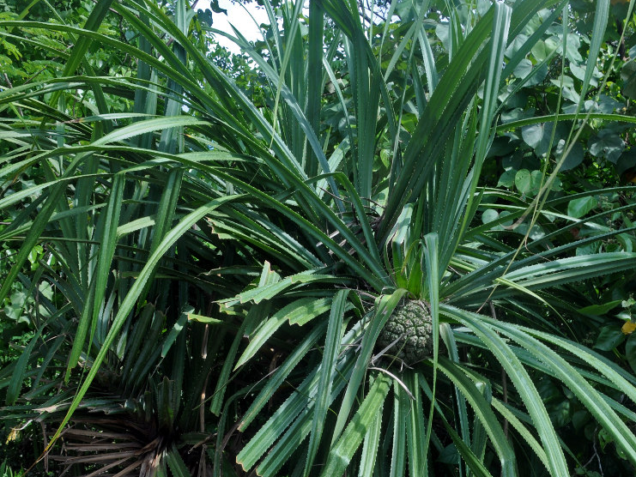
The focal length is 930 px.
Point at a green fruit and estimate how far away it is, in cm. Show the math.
Location: (408, 333)
Endpoints: (400, 359), (417, 300)
Size in pixels = sqrt((417 - 400)^2 + (359 - 300)^2) = 61 px
Physical size: about 16.3 cm
Depth = focal length * physical size / size in pixels = 930 * 16.3 / 61 = 248.5 cm
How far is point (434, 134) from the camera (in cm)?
248.8
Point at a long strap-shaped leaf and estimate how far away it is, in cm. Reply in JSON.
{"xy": [336, 469], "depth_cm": 215.7}
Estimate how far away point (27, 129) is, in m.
2.669
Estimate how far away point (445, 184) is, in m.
2.623
